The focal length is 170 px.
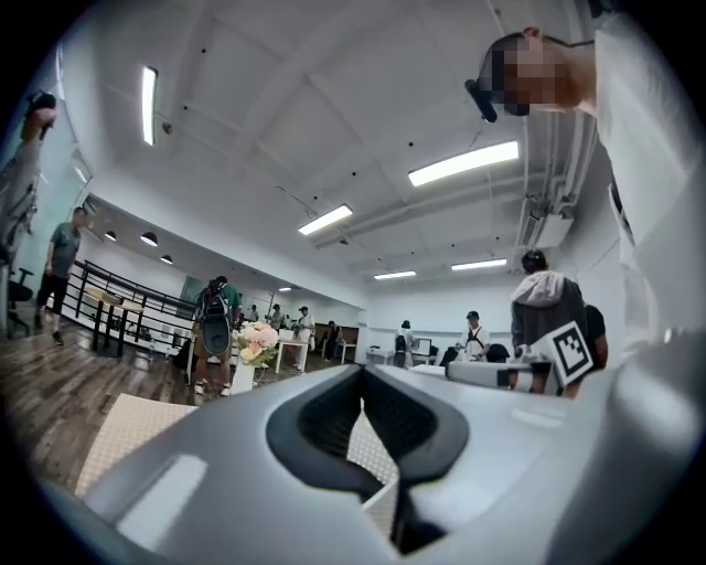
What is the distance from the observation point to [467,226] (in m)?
2.945

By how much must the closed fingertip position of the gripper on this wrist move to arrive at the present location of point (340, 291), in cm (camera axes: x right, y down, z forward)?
(-52.5, 26.8, 518.1)

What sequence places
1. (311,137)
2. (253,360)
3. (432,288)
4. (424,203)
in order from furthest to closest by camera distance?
1. (432,288)
2. (424,203)
3. (311,137)
4. (253,360)

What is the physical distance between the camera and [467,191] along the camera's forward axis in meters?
2.169

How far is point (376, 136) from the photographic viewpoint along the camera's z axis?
1.867m

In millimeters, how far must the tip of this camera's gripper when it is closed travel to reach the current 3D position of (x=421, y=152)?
2835

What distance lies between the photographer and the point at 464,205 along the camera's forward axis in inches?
93.65

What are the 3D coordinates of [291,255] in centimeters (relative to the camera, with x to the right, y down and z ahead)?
(-166.1, -68.1, 408.1)

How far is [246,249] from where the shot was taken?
10.488 ft

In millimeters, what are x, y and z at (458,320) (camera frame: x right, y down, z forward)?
(2873, 1094, 4207)

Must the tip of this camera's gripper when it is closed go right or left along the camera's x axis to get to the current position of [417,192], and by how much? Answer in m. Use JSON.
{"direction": "right", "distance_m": 1.072}

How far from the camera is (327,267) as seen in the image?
16.207ft

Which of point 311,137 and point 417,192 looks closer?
point 311,137

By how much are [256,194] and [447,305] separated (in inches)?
224.15

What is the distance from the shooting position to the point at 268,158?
7.572ft

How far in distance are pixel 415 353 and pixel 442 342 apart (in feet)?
3.289

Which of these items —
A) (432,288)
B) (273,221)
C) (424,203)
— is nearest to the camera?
(424,203)

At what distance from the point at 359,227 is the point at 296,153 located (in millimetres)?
1934

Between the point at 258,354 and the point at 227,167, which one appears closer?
the point at 258,354

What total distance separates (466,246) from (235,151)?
5157 millimetres

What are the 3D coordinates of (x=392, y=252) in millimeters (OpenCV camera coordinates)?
(950, -794, 4329)

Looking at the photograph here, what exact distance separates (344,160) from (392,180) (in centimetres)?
84.9

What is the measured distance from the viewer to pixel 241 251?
3099 millimetres

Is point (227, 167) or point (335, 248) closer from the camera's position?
point (227, 167)

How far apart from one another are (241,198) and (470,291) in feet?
20.930

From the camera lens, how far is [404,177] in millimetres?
2418

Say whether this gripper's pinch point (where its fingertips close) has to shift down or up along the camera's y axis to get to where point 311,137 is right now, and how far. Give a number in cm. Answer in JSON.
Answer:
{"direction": "up", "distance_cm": 221.1}
